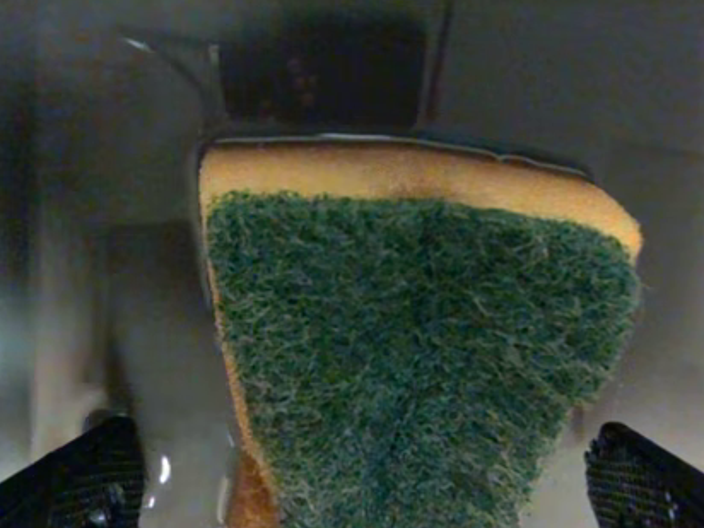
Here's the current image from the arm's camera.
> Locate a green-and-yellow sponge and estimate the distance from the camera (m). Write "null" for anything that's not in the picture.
414,375, 0.080 m
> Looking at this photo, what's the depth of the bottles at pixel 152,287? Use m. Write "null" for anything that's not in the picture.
null
